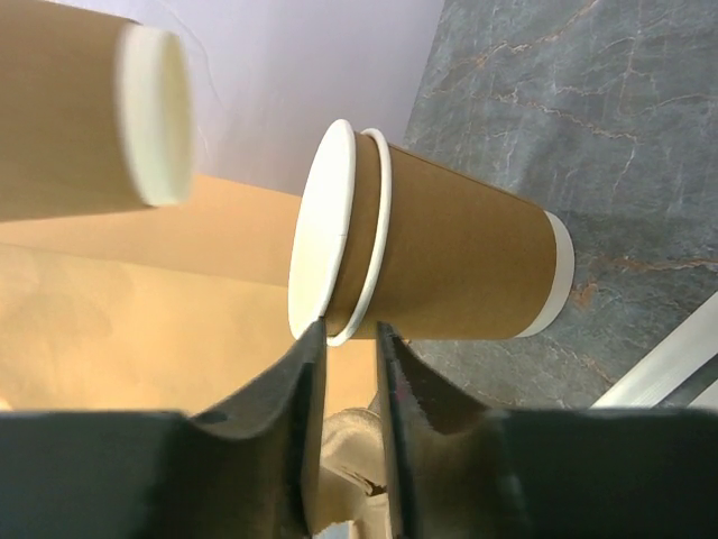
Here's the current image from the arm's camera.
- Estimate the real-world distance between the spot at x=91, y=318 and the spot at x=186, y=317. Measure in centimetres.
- 5.8 centimetres
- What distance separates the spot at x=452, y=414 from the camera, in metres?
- 0.073 metres
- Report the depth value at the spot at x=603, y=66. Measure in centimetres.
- 18.4 centimetres
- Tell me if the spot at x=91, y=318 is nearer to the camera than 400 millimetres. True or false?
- True
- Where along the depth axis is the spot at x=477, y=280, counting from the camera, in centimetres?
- 16.1 centimetres
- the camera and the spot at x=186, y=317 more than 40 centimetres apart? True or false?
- False
